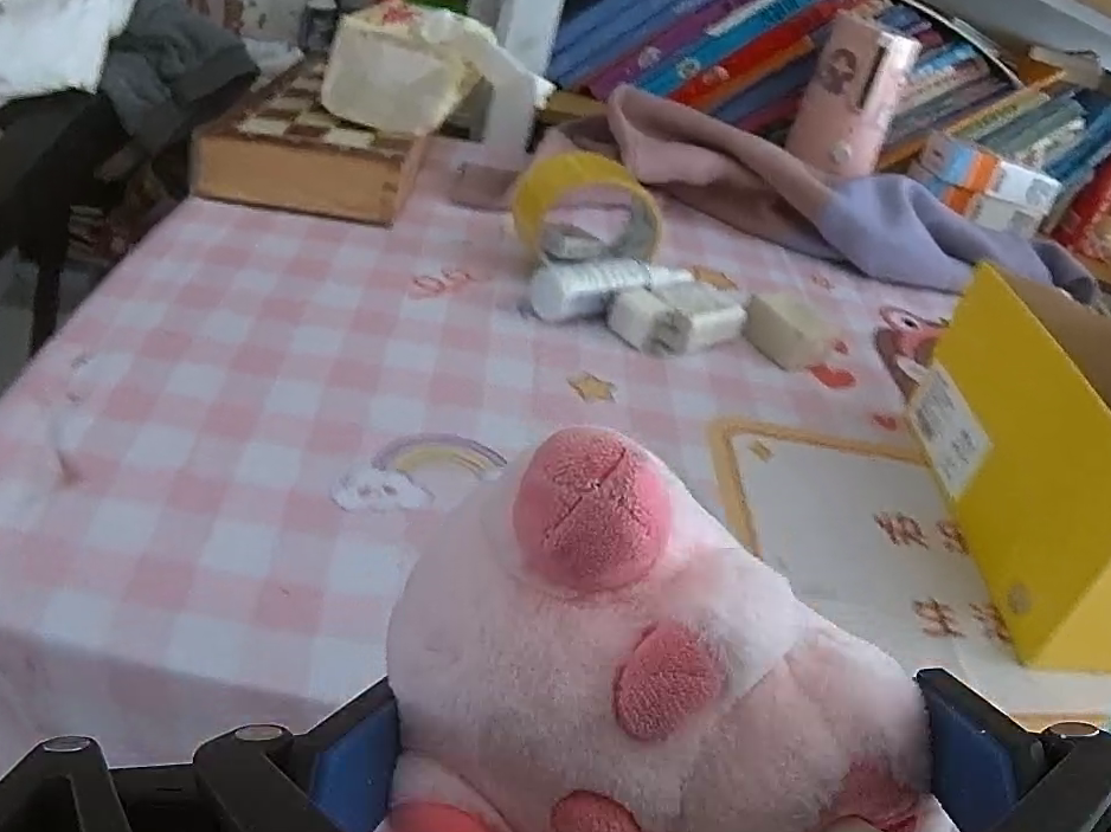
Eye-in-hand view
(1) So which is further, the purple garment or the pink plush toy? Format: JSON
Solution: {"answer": "purple garment"}
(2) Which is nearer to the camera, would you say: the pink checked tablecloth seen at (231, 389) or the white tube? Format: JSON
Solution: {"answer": "pink checked tablecloth"}
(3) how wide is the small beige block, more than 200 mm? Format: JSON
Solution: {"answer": false}
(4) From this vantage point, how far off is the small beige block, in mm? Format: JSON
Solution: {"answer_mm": 551}
